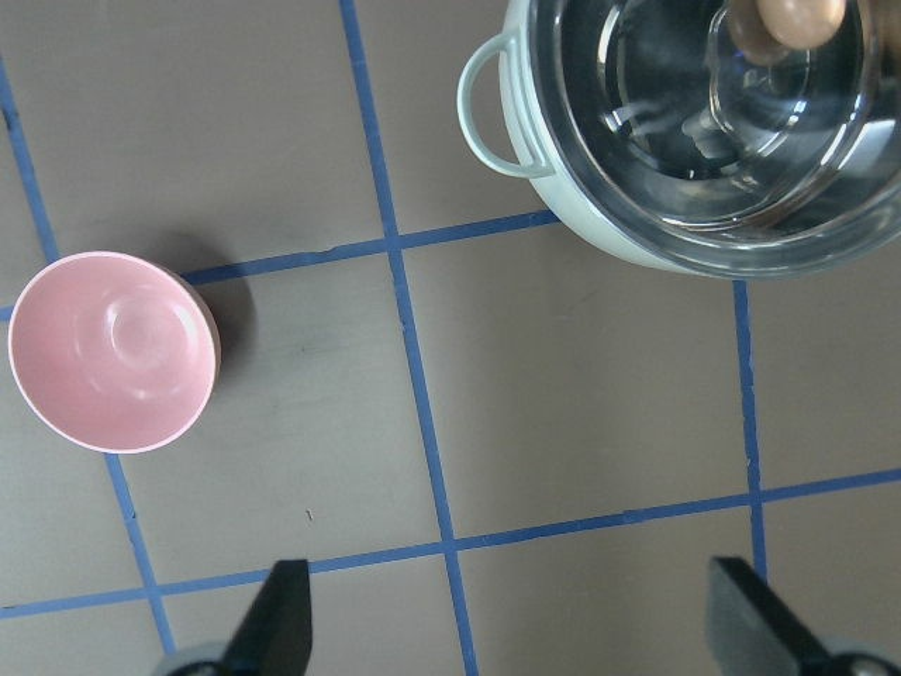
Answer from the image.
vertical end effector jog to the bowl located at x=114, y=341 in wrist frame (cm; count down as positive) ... -2.4
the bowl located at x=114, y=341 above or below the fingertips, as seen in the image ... above
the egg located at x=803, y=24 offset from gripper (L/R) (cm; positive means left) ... -18.6
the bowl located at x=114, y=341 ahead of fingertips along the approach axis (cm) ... 31.0
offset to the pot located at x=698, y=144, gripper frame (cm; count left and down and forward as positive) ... [-13.9, -15.2, +25.9]
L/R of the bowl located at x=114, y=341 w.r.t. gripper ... left
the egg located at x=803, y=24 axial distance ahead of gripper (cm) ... 23.1
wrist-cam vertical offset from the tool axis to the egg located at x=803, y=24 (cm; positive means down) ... -21.4
